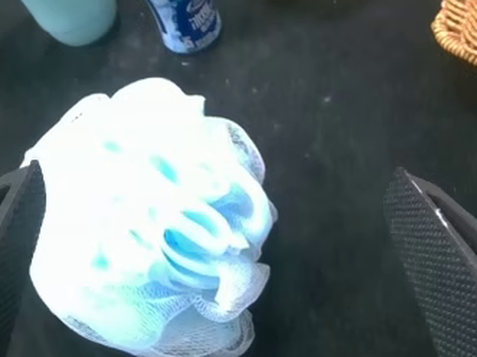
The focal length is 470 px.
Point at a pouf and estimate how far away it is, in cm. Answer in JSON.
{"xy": [154, 215], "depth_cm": 20.0}
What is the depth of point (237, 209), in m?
0.216
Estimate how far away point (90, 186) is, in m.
0.211
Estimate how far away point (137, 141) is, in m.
0.214
